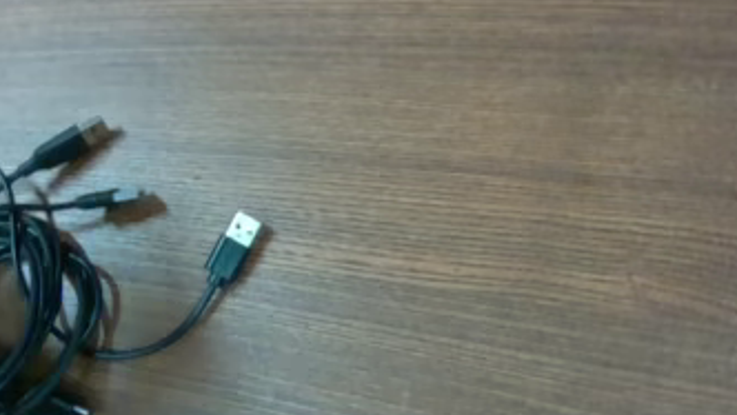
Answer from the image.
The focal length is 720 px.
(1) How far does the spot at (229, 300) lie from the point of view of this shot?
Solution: 315 mm
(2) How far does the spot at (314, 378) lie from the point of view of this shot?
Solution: 294 mm
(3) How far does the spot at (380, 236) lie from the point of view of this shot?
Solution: 312 mm
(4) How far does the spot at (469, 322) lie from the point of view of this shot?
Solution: 290 mm
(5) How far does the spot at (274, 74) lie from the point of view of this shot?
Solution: 356 mm
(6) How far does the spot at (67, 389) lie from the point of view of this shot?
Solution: 314 mm
